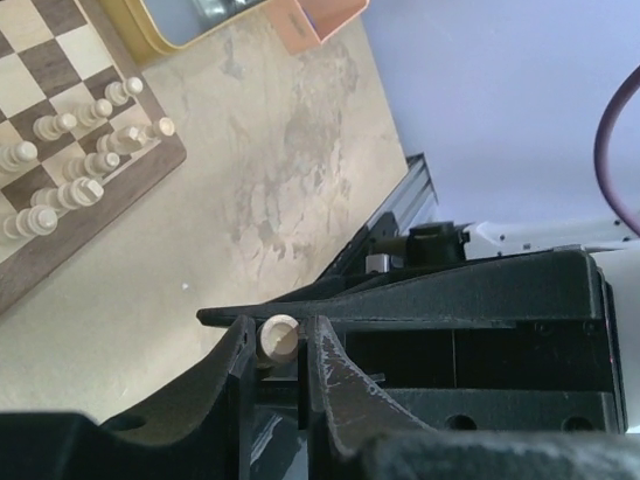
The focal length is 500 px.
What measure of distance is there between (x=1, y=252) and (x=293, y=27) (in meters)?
0.411

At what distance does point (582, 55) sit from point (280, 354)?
30.03 inches

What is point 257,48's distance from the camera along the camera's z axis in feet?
1.791

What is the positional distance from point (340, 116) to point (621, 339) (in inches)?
22.31

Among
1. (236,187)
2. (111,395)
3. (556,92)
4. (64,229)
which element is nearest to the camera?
(64,229)

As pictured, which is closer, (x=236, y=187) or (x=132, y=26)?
(x=132, y=26)

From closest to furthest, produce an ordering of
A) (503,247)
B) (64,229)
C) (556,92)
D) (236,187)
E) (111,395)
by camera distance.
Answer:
1. (64,229)
2. (111,395)
3. (236,187)
4. (503,247)
5. (556,92)

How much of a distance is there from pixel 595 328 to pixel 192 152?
368mm

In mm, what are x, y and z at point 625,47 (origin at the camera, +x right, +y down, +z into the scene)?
(424, -267, 697)

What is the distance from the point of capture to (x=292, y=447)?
0.492 meters

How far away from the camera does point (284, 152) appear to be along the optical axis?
565 mm

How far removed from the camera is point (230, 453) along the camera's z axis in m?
0.081

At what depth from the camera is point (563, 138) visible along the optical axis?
2.583ft

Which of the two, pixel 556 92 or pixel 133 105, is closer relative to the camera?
pixel 133 105

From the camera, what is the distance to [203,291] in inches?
17.09

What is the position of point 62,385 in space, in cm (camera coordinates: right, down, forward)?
(-16.7, 9.4, 31.9)

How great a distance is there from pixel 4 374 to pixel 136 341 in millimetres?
93

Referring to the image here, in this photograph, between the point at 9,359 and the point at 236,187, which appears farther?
the point at 236,187

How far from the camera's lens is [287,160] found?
569 mm

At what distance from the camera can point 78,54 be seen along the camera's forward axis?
1.087 ft

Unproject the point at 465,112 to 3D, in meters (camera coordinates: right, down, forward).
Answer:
(0.239, -0.210, 0.830)

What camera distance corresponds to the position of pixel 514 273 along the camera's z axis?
157 mm

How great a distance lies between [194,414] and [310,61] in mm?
614
